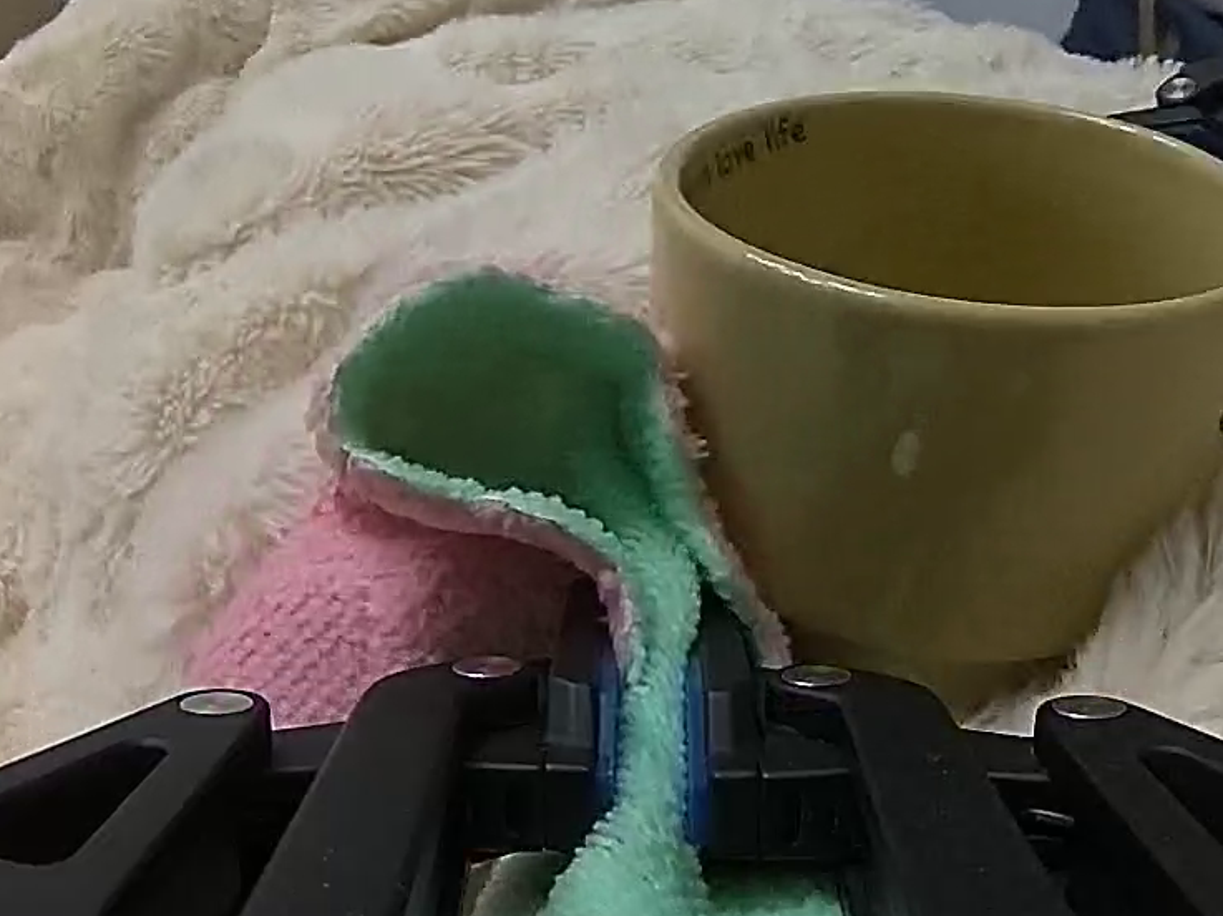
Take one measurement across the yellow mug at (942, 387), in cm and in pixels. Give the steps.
Real size ≈ 7.5 cm
Edges: (655, 298), (1222, 474)
Size in the image = sqrt((1222 - 655)^2 + (474 - 298)^2) = 594 px
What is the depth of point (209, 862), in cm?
7.8
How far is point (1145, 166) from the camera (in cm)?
17.8
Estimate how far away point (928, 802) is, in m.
0.080
